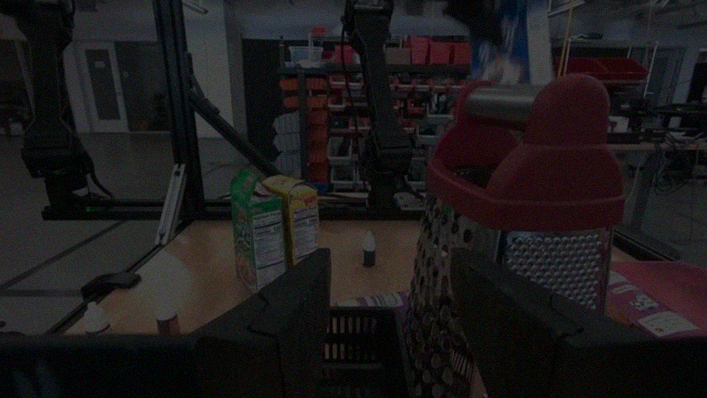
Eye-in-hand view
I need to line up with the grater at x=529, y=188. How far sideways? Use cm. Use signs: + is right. 7.0
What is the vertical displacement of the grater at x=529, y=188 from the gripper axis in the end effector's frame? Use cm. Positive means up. 0.3
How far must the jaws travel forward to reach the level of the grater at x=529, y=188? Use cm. 6.0
